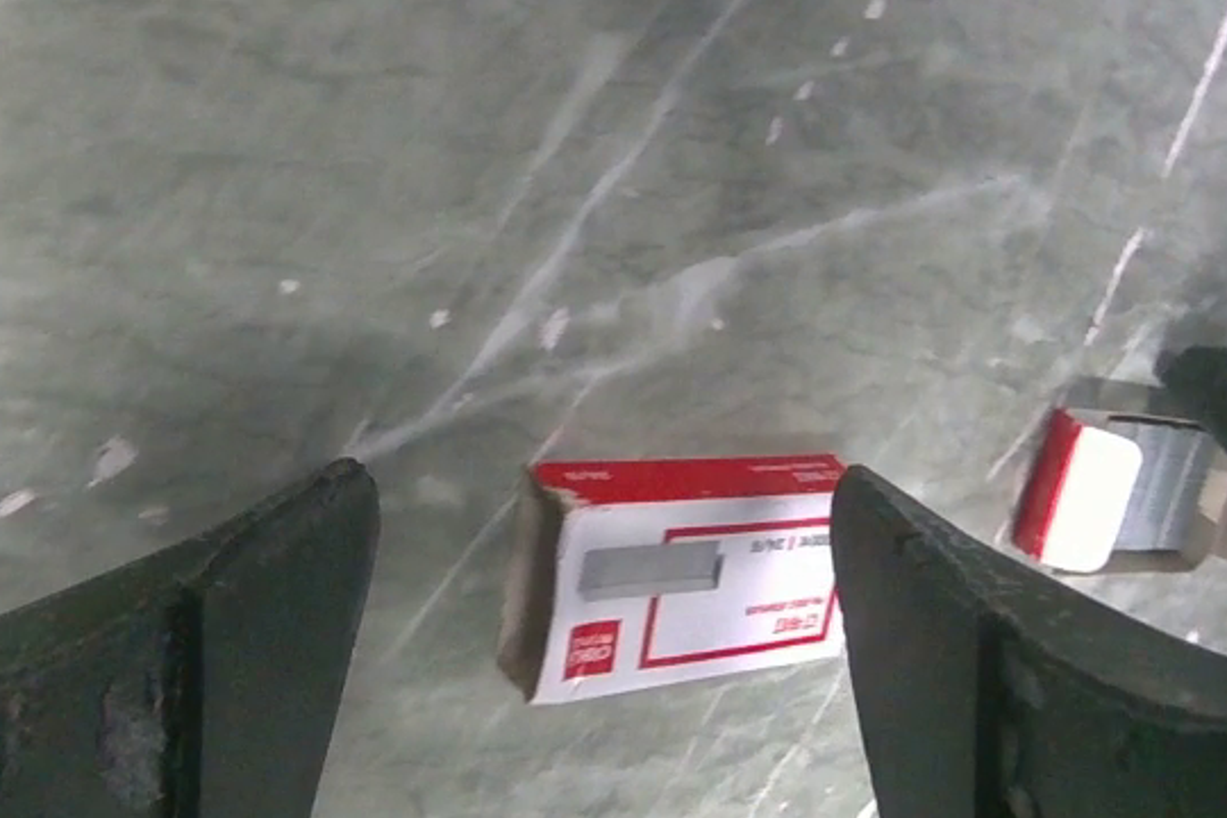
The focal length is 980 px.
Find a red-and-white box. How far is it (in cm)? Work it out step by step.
Location: (685, 571)
Edge pixels: (667, 459), (673, 681)
Span in the image = √((673 − 667)² + (681 − 459)²) = 222 px
True span ≈ 4.0 cm
Depth = focal length × true span ÷ span in the image = 980 × 4.0 ÷ 222 = 17.7 cm
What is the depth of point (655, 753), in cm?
20.2
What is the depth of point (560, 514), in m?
0.16
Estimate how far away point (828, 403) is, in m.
0.20
